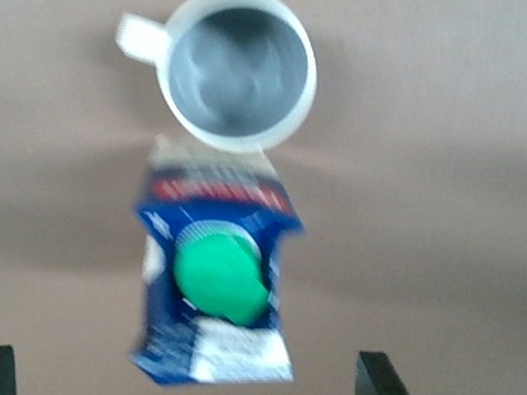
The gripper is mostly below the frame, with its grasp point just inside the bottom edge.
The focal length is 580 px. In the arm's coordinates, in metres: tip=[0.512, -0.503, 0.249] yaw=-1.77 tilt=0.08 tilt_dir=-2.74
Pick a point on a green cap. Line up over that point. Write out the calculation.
Green cap: at (215, 266)
Spot straight below the gripper: (189, 285)
Offset right in the picture ≈ 0.011 m
Offset up in the picture ≈ 0.008 m
Picture right, in the arm's axes = (cos(yaw), sin(yaw)) = (cos(-1.77), sin(-1.77)) = (-0.198, -0.980)
Picture up, in the arm's axes = (-sin(yaw), cos(yaw)) = (0.980, -0.198)
Move = offset right × picture right + offset up × picture up = 0.011 × (-0.198, -0.980) + 0.008 × (0.980, -0.198) = (0.006, -0.012) m
Target = tip + move = (0.512, -0.503) + (0.006, -0.012) = (0.518, -0.515) m
Distance to move = √(0.006² + (-0.012)²) = 0.013 m
Already lined up (within 0.02 m)? 0.013 < 0.02, so yes
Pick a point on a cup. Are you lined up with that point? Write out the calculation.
Cup: at (233, 57)
Spot straight below the gripper: (189, 285)
Offset right in the picture ≈ 0.030 m
Offset up in the picture ≈ 0.098 m
Picture right, in the arm's axes = (cos(yaw), sin(yaw)) = (cos(-1.77), sin(-1.77)) = (-0.198, -0.980)
Picture up, in the arm's axes = (-sin(yaw), cos(yaw)) = (0.980, -0.198)
Move = offset right × picture right + offset up × picture up = 0.030 × (-0.198, -0.980) + 0.098 × (0.980, -0.198) = (0.090, -0.049) m
Target = tip + move = (0.512, -0.503) + (0.090, -0.049) = (0.602, -0.552) m
Distance to move = √(0.090² + (-0.049)²) = 0.102 m
Lined up (within 0.02 m)? 0.102 ≥ 0.02, so no
